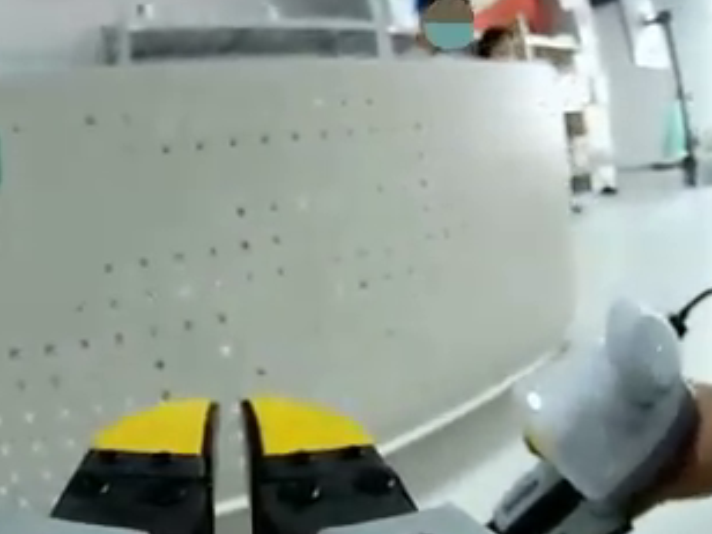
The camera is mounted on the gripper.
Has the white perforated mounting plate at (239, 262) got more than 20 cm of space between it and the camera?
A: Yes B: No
A
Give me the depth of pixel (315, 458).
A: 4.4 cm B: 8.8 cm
B
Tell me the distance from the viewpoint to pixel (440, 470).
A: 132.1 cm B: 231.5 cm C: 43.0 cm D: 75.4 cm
C
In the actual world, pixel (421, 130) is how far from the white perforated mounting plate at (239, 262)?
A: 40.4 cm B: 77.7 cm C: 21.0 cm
C
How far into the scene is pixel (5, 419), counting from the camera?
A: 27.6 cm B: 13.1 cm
A
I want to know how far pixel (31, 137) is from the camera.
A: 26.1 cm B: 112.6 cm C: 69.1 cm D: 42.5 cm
A
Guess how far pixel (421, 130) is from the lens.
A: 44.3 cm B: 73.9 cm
A
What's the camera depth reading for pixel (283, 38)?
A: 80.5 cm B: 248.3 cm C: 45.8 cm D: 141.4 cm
B
